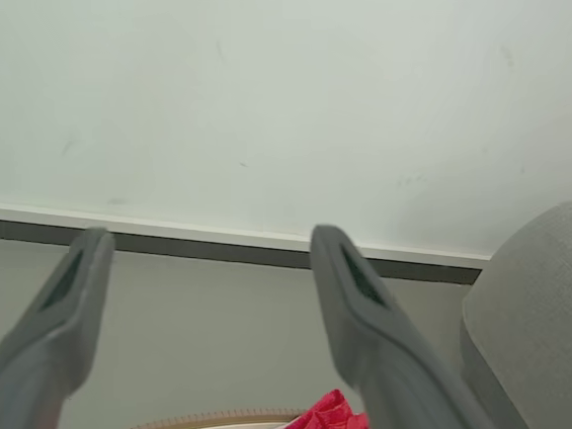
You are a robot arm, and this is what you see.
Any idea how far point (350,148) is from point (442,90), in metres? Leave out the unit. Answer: 0.16
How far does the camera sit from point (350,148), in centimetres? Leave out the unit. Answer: 81
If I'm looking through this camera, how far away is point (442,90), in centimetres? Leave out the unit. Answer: 79
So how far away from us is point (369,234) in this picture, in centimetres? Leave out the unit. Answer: 92
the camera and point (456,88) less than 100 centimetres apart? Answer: Yes
